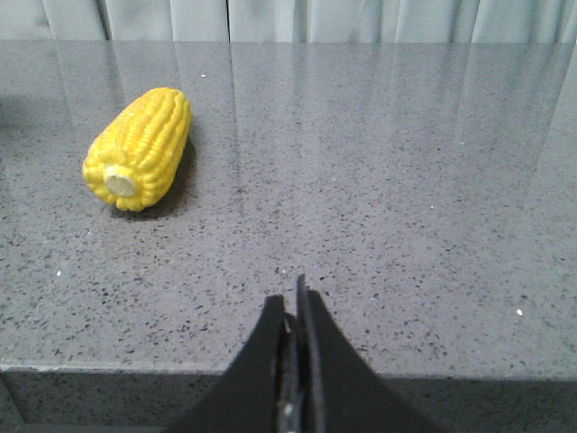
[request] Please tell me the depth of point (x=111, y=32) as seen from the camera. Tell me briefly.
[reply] Close to 72.2 centimeters.
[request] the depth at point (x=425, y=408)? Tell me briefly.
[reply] Close to 18.4 centimeters.
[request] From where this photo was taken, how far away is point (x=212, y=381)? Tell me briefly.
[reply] Depth: 18.0 centimeters.
